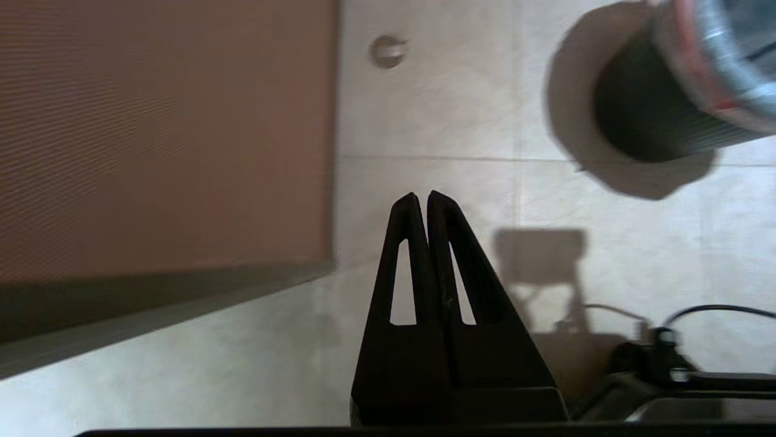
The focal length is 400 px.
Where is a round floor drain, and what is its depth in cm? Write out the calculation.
Location: (389, 47)
Edges: (370, 52), (405, 52)
Size in the image = 405 − 370 = 35 px
Actual size ≈ 6.2 cm
Distance = focal length × actual size ÷ size in the image = 400 × 6.2 ÷ 35 = 70.9 cm
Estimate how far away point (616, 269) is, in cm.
64.4
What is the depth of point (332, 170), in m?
0.655
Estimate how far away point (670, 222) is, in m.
0.645
